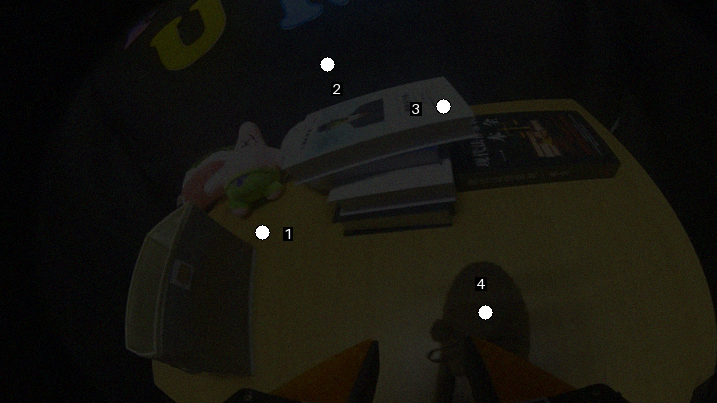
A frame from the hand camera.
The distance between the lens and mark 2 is five hundred forty-one millimetres.
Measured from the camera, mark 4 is one hundred seventy-six millimetres away.
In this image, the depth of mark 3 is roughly two hundred ninety-nine millimetres.
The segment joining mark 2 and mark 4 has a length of six hundred thirty millimetres.
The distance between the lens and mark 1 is five hundred thirteen millimetres.
